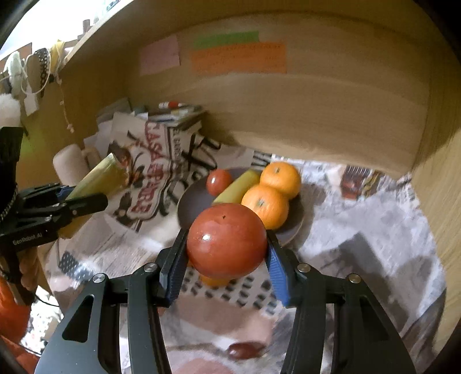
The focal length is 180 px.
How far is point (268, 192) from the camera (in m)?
0.220
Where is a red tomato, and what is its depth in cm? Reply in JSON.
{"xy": [226, 238], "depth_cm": 9.1}
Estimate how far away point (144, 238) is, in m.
0.254
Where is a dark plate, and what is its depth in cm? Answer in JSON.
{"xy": [196, 199], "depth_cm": 29.8}
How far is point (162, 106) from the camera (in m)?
0.402
